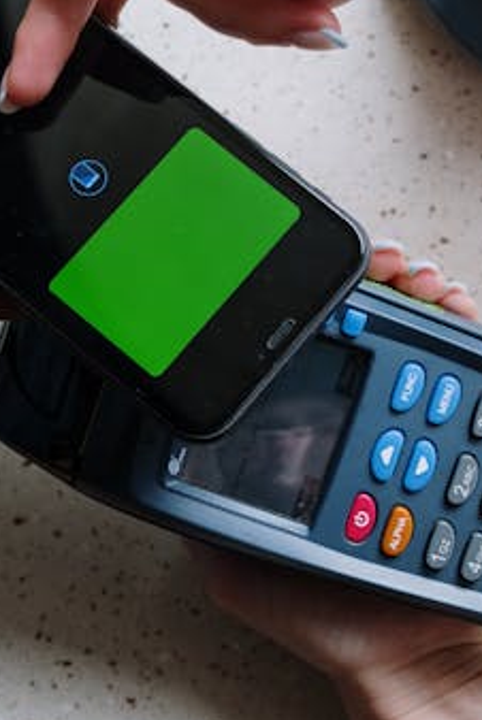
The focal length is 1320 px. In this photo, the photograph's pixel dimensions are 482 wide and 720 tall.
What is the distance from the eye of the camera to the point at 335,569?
0.48 m

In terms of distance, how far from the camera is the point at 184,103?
17.4 inches

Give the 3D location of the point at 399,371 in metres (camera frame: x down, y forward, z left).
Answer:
(0.00, 0.49, -0.06)

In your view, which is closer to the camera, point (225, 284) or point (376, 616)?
point (225, 284)

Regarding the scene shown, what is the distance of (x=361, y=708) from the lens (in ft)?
1.75

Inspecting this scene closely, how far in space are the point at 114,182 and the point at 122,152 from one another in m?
0.01

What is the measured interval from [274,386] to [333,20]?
14 cm

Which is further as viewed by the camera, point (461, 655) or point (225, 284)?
point (461, 655)

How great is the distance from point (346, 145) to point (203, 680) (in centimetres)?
22

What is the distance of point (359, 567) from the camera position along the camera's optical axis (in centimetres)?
49

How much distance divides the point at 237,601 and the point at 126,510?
0.08 metres

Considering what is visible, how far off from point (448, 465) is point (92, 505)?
0.14m

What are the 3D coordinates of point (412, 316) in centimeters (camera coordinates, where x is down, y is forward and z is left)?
(-2, 48, -6)

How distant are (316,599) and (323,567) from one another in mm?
50

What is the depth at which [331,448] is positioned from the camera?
488 mm

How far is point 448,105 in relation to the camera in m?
0.54

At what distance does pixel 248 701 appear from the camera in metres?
0.54

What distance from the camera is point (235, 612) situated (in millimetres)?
528

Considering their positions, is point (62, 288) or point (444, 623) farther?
point (444, 623)

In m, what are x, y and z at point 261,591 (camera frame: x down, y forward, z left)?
(0.09, 0.52, -0.01)

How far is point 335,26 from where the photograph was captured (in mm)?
492
